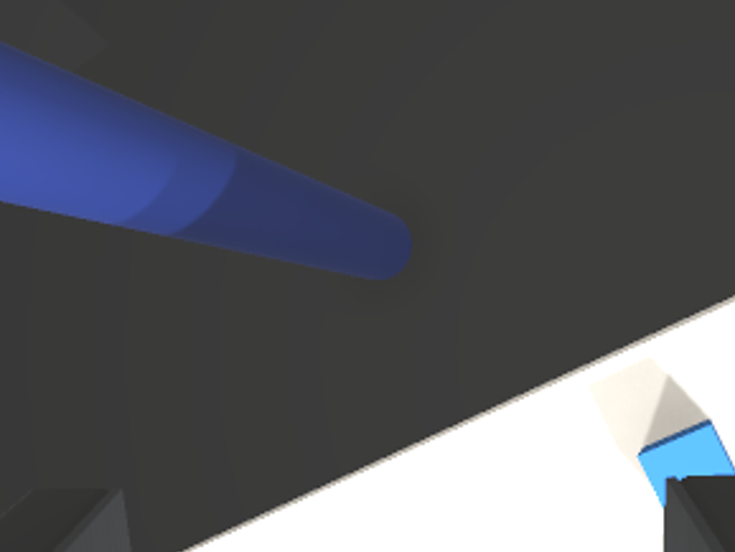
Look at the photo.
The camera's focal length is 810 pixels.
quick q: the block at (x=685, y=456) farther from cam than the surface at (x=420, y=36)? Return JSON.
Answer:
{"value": false}
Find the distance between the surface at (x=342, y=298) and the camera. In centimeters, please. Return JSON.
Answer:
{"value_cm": 108.3}
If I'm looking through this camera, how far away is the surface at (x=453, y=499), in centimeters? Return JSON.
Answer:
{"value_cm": 33.4}
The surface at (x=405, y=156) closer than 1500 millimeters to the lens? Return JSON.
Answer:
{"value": true}
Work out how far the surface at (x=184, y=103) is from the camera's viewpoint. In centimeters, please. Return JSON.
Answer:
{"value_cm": 120.4}
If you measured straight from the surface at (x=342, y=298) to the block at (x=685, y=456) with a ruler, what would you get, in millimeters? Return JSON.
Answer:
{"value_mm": 822}
